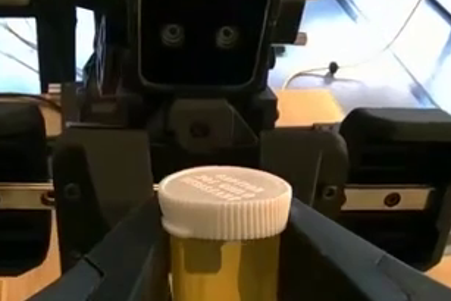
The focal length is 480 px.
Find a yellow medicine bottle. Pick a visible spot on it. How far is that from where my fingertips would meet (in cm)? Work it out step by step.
Where the fingertips would meet: pixel (226, 215), depth: about 10.9 cm
Yellow medicine bottle: pixel (224, 201), depth: about 8.5 cm
Ahead = object depth - fingertip depth = 8.5 - 10.9 = -2.4 cm
Right of the fingertips: about -0.3 cm
Down from the fingertips: about -0.6 cm
Total distance = sqrt(ahead^2 + right^2 + down^2) = sqrt((-2.4)^2 + (-0.3)^2 + (-0.6)^2) = 2.5 cm
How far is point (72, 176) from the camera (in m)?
0.143
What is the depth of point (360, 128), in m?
0.161
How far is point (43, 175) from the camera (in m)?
0.158
